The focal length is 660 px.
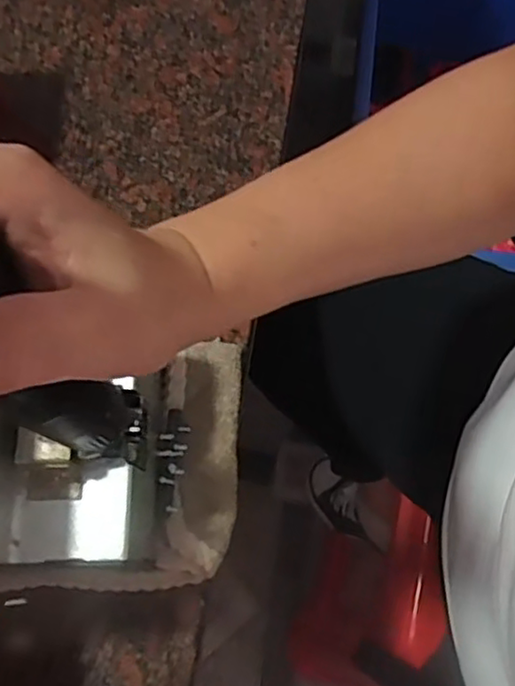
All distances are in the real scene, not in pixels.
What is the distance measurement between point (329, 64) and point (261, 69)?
90.5 cm

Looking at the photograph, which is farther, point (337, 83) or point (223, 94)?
point (337, 83)

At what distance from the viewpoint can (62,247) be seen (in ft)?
0.59

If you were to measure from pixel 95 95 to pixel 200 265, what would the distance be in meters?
0.33

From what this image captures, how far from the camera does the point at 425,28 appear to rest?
106.8 centimetres

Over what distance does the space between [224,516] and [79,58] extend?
36.2 centimetres

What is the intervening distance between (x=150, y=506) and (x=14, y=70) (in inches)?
13.79

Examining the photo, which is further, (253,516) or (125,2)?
(253,516)

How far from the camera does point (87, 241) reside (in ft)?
0.60

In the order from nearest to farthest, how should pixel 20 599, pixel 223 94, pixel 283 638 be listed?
1. pixel 20 599
2. pixel 223 94
3. pixel 283 638

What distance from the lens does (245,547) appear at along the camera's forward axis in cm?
101.4

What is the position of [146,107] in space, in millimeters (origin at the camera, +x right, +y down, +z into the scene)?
(-81, -175, 490)

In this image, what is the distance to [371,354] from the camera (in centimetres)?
48.8

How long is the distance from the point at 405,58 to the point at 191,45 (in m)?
0.74

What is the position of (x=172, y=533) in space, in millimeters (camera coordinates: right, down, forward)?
(-47, 108, 377)

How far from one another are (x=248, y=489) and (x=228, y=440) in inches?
25.42

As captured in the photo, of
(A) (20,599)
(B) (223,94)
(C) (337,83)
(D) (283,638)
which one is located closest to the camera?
(A) (20,599)

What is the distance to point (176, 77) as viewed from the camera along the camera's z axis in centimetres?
49.9

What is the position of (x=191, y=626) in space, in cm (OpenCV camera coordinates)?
(-3.7, 16.0, 37.8)

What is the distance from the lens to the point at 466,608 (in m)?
0.38

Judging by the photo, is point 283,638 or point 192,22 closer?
point 192,22

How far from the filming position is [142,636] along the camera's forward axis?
379mm

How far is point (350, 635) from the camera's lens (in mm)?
796
